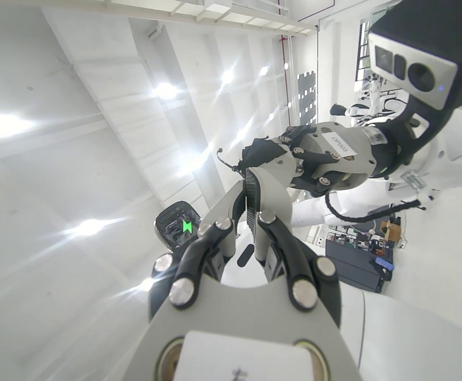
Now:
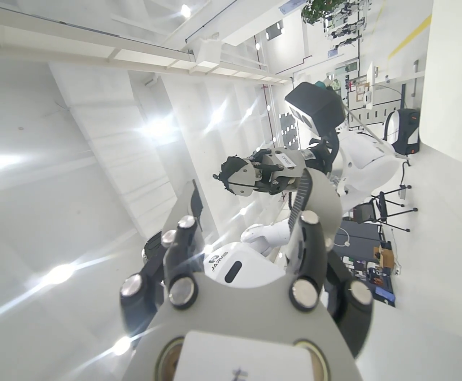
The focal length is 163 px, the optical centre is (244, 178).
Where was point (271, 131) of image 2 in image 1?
[286, 94]
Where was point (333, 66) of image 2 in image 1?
[370, 10]
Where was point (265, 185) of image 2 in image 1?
[306, 184]
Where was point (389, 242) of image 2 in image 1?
[399, 218]
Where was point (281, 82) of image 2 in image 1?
[303, 32]
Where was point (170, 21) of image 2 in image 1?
out of view
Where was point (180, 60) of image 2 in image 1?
[185, 3]
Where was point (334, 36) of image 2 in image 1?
out of view
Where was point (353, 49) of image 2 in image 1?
out of view
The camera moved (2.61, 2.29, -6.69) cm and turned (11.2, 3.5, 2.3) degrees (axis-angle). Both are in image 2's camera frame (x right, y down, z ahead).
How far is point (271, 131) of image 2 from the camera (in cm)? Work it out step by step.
Same point in image 1: (286, 94)
Lens distortion: small
Corrected for the turn = (286, 94) rotated by (-11.2, -3.5, -2.3) degrees = (270, 131)
Disparity in x = 270 - 271 = -1 px, too small to triangulate
Estimated depth: about 690.4 cm
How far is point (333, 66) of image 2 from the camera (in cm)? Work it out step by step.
Same point in image 1: (370, 10)
Lens distortion: small
Corrected for the turn = (370, 10) rotated by (-11.2, -3.5, -2.3) degrees = (333, 66)
Disparity in x = 333 - 333 = 0 px, too small to triangulate
Estimated depth: about 560.7 cm
